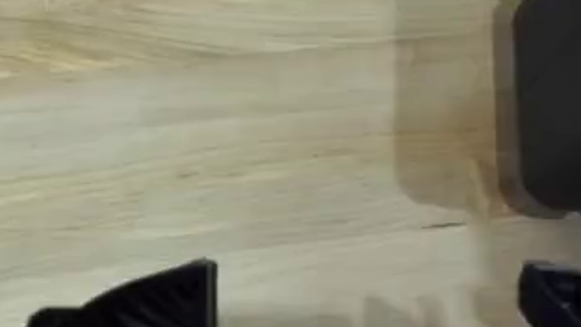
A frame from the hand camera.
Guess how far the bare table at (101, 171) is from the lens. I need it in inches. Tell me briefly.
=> In camera coordinates, the bare table at (101, 171) has a depth of 17.4 in.
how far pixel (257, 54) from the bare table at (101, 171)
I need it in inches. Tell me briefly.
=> As the crow flies, pixel (257, 54) to the bare table at (101, 171) is 5.5 in.
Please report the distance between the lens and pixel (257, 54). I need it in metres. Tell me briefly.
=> Pixel (257, 54) lies at roughly 0.491 m from the camera.
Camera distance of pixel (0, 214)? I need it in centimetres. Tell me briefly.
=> Along the camera's viewing axis, pixel (0, 214) is 42.1 cm out.
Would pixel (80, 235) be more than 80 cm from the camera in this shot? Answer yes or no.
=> No.
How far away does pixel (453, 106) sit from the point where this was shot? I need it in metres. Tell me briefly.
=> Pixel (453, 106) has a depth from the camera of 0.502 m.
